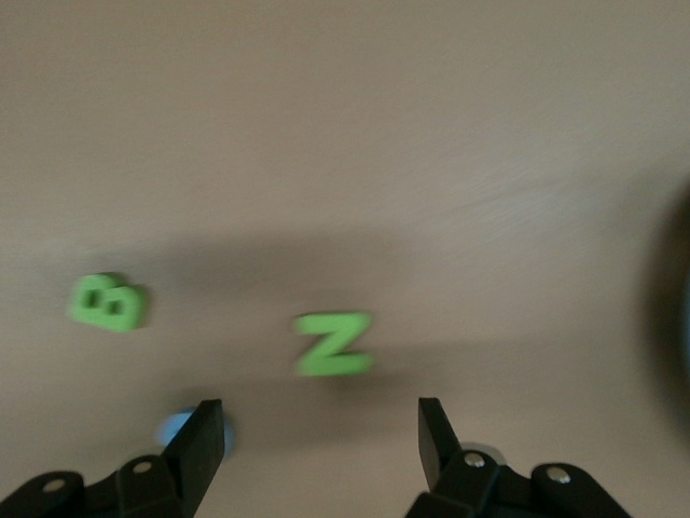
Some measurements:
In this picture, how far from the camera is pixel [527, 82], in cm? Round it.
Approx. 20 centimeters.
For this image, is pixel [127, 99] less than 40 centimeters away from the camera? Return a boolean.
True
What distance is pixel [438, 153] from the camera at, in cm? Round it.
Approx. 20 centimeters.
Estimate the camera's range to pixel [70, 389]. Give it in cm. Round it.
Approx. 22 centimeters.
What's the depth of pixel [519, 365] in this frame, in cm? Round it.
Approx. 20 centimeters.
